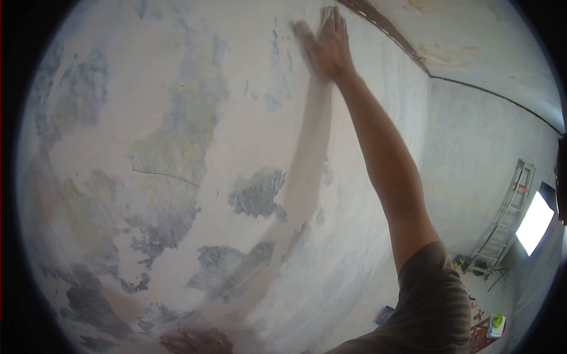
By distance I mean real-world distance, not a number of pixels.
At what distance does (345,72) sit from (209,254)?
34.3 cm

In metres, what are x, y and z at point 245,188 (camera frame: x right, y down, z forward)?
(-0.064, 0.013, 0.237)

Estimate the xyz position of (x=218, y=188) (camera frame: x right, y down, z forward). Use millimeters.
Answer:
(-92, 12, 207)

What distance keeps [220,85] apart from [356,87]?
200 mm

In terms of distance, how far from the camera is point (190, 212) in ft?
0.615

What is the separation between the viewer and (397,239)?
0.239m

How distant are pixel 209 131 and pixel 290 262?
1.051 feet

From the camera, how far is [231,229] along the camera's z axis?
0.237 m

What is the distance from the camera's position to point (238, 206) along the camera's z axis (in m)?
0.236

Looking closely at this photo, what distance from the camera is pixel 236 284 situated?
0.275 m

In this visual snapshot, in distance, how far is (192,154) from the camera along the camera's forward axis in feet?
0.565

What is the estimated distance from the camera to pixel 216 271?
0.768 feet

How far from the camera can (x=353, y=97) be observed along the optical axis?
0.258m

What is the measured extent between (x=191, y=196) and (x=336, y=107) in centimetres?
29.9

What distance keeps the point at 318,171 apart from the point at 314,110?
11.7 cm

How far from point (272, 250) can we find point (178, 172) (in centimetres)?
21.8

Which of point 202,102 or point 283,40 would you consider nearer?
point 202,102

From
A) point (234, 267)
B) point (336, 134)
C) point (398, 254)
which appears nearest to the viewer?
point (398, 254)

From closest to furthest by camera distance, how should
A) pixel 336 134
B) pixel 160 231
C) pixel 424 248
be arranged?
pixel 160 231 < pixel 424 248 < pixel 336 134

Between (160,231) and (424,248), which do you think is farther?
(424,248)

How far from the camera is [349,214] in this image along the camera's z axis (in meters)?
0.529

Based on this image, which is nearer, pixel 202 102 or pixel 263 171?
pixel 202 102

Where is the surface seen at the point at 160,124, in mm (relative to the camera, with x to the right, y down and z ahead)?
(-129, -52, 136)
